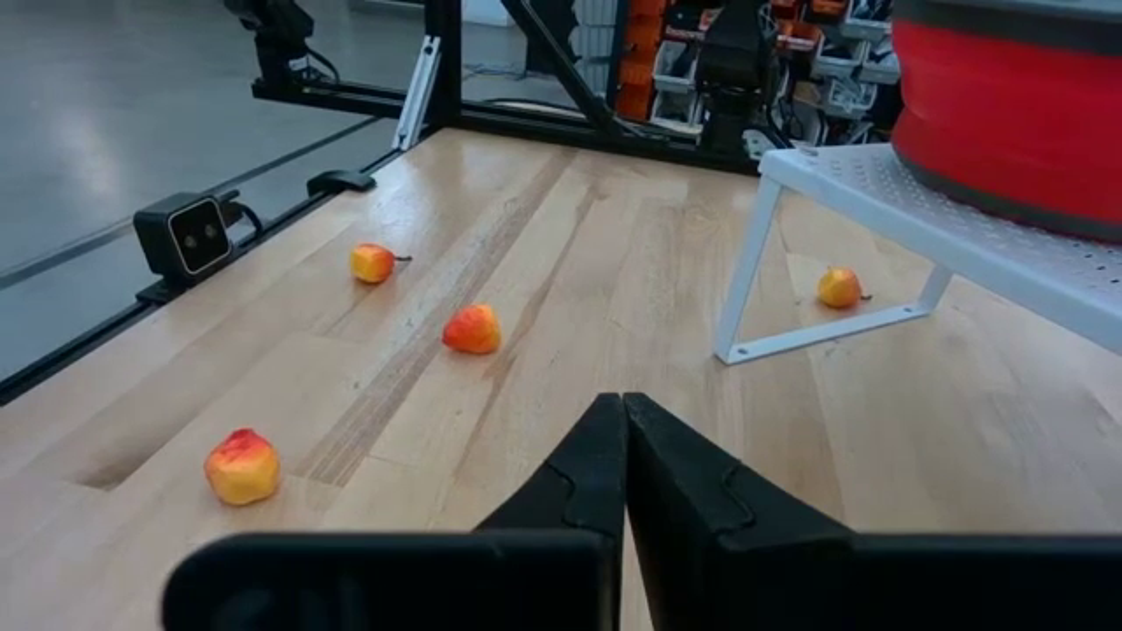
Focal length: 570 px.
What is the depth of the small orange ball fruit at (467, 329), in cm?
34.8
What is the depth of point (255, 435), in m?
0.252
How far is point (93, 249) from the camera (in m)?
1.953
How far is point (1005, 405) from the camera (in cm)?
35.8
